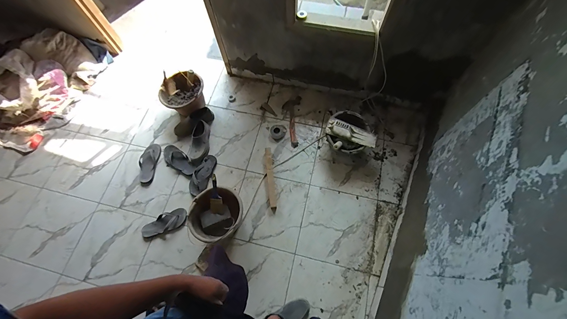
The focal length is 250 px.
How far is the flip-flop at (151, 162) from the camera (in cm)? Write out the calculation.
Edges: (156, 143), (142, 186)
True size across the line of sight ≈ 27.6 cm
Apparent size = sqrt((156 - 142)^2 + (186 - 143)^2) = 45 px
Distance from the camera = focal length * true size / apparent size = 250 * 27.6 / 45 = 153.3 cm
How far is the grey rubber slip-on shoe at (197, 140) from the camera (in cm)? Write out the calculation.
Edges: (204, 121), (194, 165)
True size across the line of sight ≈ 28.4 cm
Apparent size = sqrt((204 - 194)^2 + (165 - 121)^2) = 45 px
Distance from the camera = focal length * true size / apparent size = 250 * 28.4 / 45 = 157.8 cm
